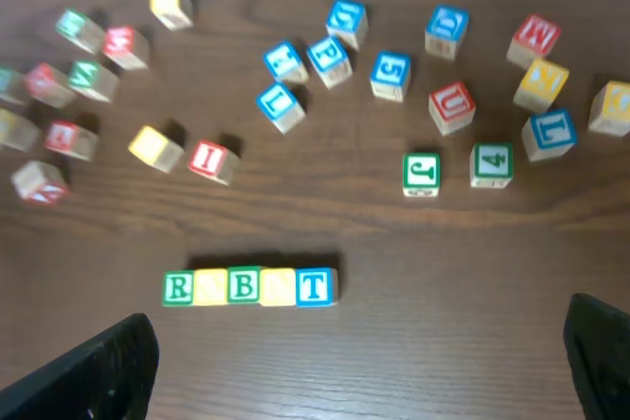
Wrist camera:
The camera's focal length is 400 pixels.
Question: Tell the distance of the fingers tips to the block @ (621, 98).
(A) 23.1 inches
(B) 7.5 inches
(C) 13.1 inches
Answer: C

Question: For a straight-on approach to the wooden cube @ (544, 78), what lateral and vertical repositioning does the gripper need first?
(A) left: 6.4 inches, up: 0.8 inches
(B) right: 6.4 inches, down: 0.8 inches
(C) left: 6.4 inches, down: 0.8 inches
(D) right: 6.4 inches, up: 0.8 inches
Answer: D

Question: If I'm looking through this camera, how far away is the wooden cube @ (544, 78)?
(A) 13.2 inches
(B) 3.0 inches
(C) 6.3 inches
(D) 1.4 inches
Answer: A

